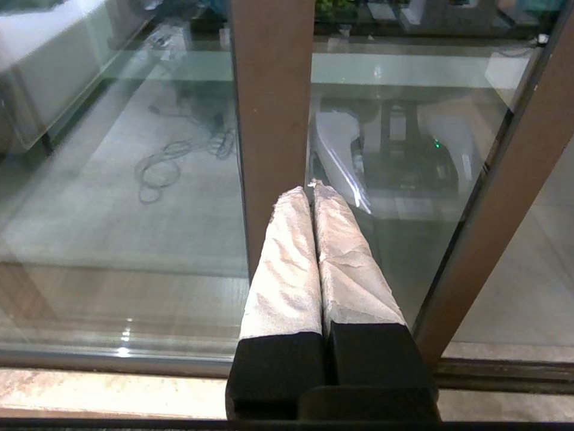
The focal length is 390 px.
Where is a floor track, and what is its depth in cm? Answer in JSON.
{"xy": [519, 374], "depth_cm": 107.0}
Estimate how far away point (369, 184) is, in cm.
56.6
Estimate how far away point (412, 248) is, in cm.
68.0
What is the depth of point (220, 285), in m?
0.75
